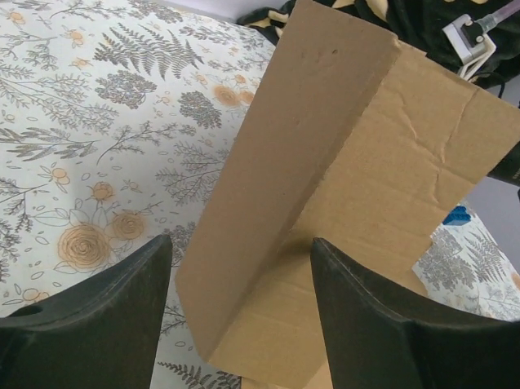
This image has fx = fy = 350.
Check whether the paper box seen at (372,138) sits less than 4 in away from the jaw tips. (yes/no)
yes
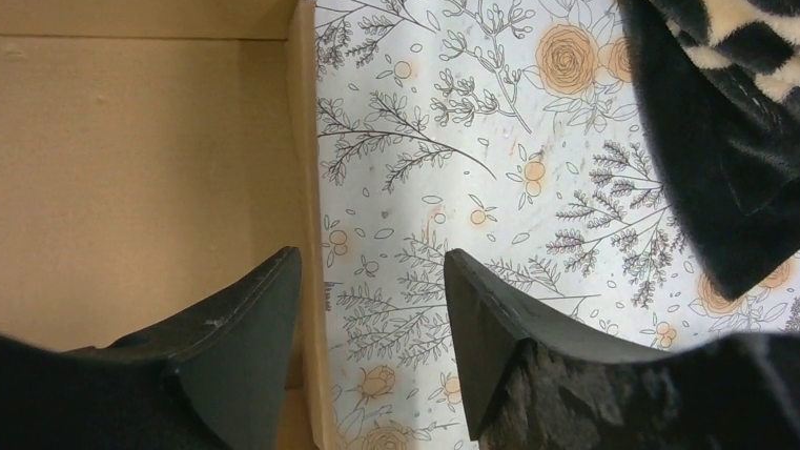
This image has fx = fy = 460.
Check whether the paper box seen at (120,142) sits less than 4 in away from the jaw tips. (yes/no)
no
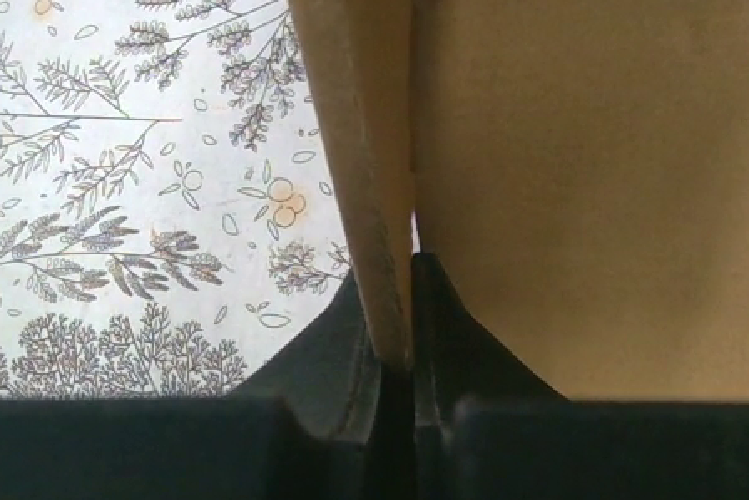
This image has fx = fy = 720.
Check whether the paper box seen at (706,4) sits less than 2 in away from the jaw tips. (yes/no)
no
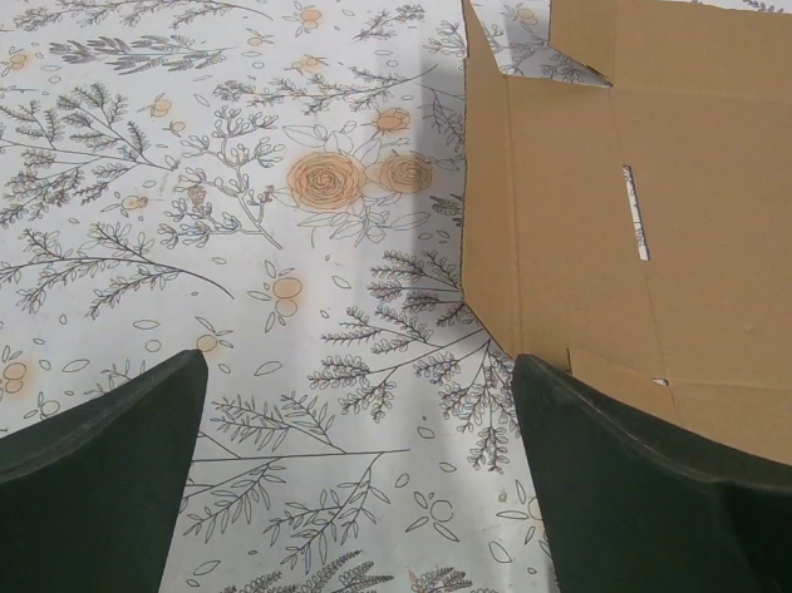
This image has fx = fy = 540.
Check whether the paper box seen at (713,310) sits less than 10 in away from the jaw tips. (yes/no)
yes
